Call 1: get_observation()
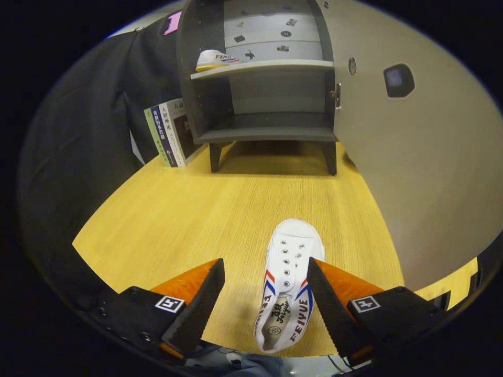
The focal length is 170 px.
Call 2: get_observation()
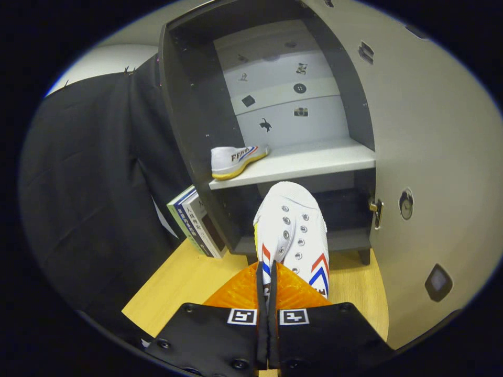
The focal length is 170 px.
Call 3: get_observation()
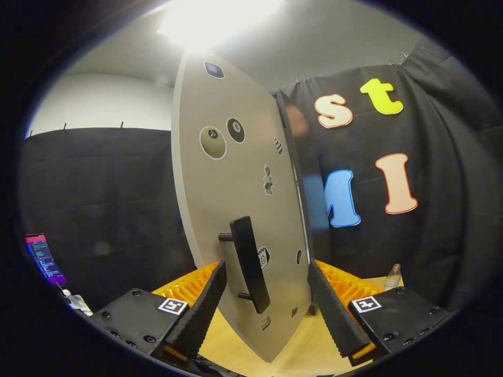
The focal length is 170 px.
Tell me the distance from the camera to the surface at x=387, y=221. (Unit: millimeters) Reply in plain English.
Looks like 565 mm.

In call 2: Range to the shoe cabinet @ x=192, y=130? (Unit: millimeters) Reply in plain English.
I'd say 319 mm.

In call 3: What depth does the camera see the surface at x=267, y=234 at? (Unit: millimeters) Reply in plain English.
Around 276 mm.

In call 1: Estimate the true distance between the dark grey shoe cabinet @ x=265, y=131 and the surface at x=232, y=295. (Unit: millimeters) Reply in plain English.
363 mm

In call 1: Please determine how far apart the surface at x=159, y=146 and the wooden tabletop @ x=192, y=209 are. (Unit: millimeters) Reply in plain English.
Somewhere around 299 mm.

